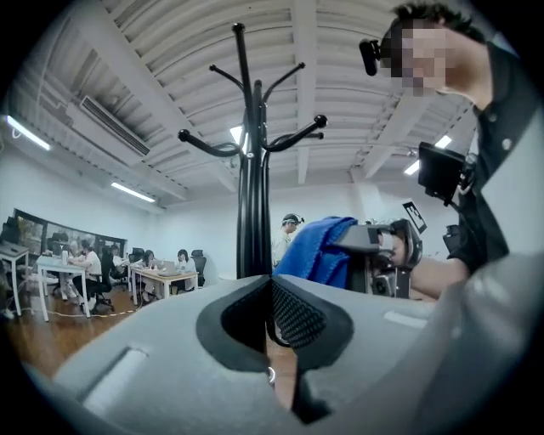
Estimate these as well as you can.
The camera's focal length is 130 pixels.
[request] Is it the case that point column 218, row 262 is closer to the camera than point column 343, row 149? Write 1 for yes and 0 for no.
[reply] 0
[request] What's the distance to point column 380, row 169 from the camera position?
[reply] Approx. 9.1 feet.
[request] what is distance of point column 388, row 213 to the camera
[reply] Approx. 8.4 feet.
[request] Can you tell how far point column 308, row 192 is from the camera?
[reply] Approx. 9.8 feet.
